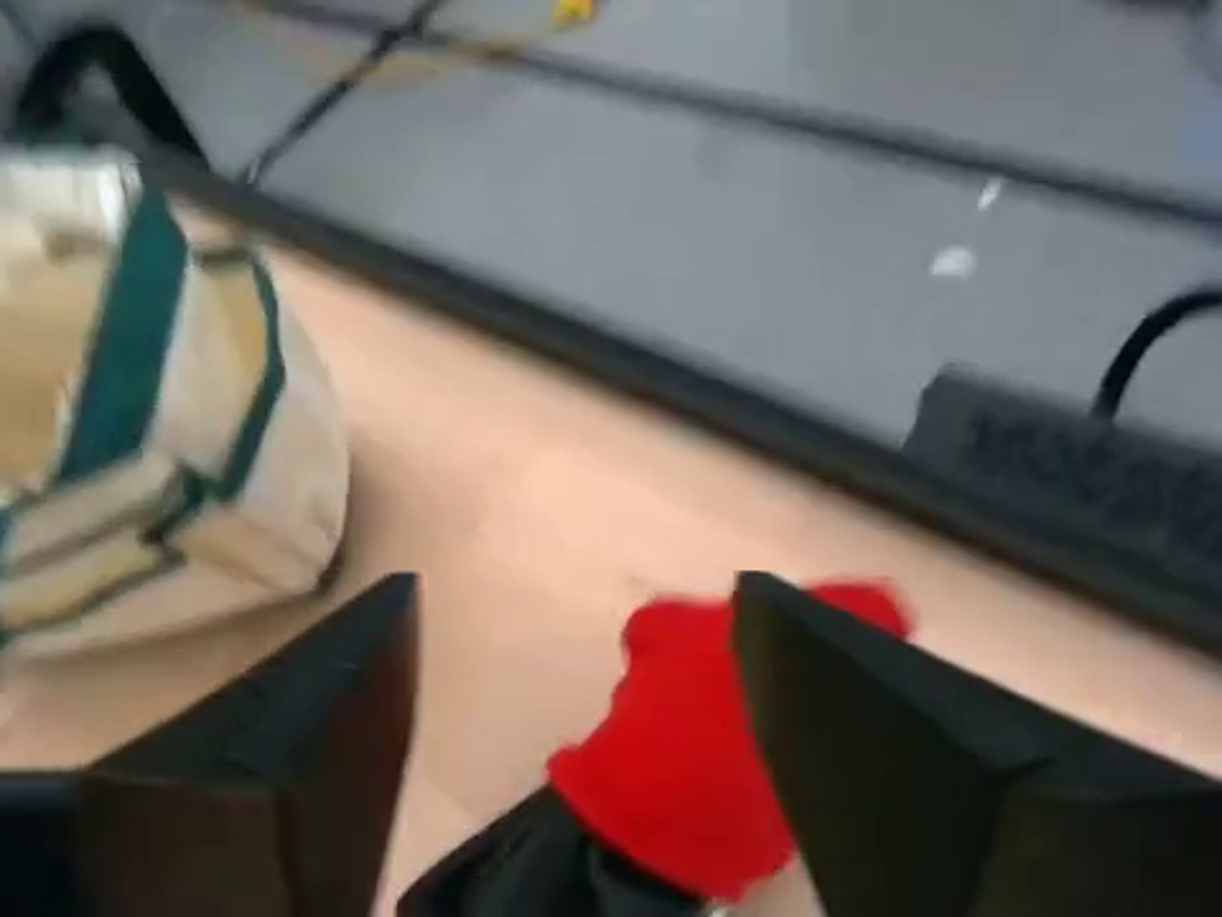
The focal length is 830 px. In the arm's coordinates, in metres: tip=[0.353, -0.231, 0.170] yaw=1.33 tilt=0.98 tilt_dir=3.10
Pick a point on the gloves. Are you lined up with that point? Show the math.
Gloves: pixel (709, 739)
Spot straight below the gripper: (665, 793)
Gap right in the image ≈ 0.012 m
Gap up in the image ≈ 0.012 m
Image right, in the arm's axes = (cos(yaw), sin(yaw)) = (cos(1.33), sin(1.33)) = (0.238, 0.971)
Image up, in the arm's axes = (-sin(yaw), cos(yaw)) = (-0.971, 0.238)
Move = gap right × image right + gap up × image up = 0.012 × (0.238, 0.971) + 0.012 × (-0.971, 0.238) = (-0.009, 0.015) m
Goal = tip + move = (0.353, -0.231) + (-0.009, 0.015) = (0.344, -0.216) m
Length of the move = √((-0.009)² + 0.015²) = 0.017 m
Lined up (within 0.02 m)? 0.017 < 0.02, so yes
